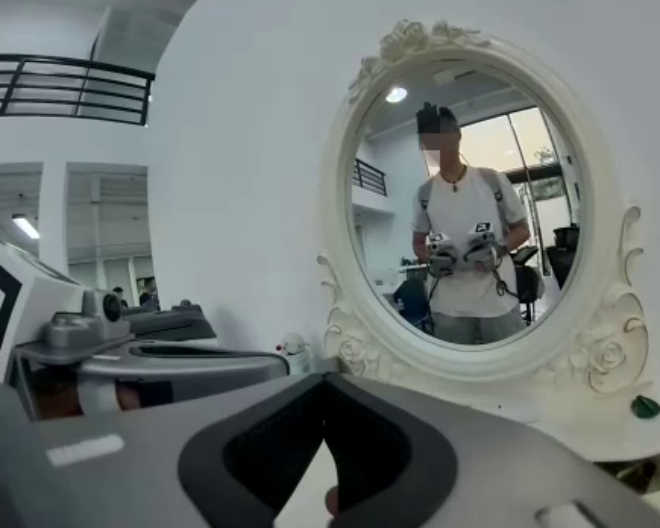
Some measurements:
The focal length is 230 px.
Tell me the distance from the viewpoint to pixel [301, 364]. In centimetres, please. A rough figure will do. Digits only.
56
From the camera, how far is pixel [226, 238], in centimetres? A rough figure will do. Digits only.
76
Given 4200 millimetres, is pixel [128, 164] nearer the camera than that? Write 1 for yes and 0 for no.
1
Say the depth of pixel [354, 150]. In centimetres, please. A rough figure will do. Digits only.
49
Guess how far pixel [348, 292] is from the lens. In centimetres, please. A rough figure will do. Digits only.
50
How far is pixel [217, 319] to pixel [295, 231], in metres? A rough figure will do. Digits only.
0.57
